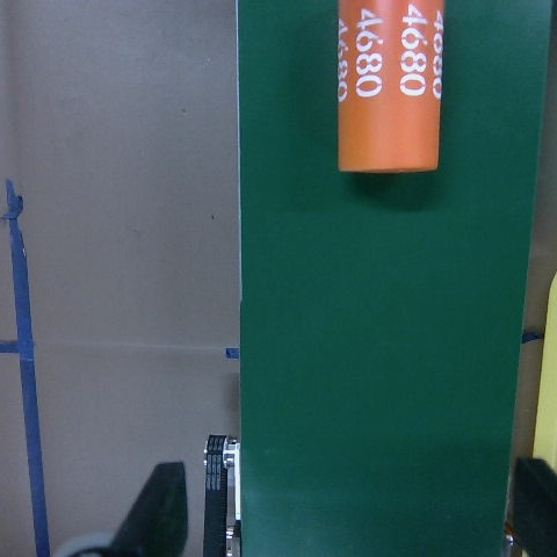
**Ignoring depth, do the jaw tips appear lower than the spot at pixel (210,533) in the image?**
no

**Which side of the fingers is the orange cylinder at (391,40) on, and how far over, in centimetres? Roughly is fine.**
right by 2 cm

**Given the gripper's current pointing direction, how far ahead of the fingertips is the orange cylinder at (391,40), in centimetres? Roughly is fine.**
about 7 cm

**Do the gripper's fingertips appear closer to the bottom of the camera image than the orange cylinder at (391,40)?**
yes

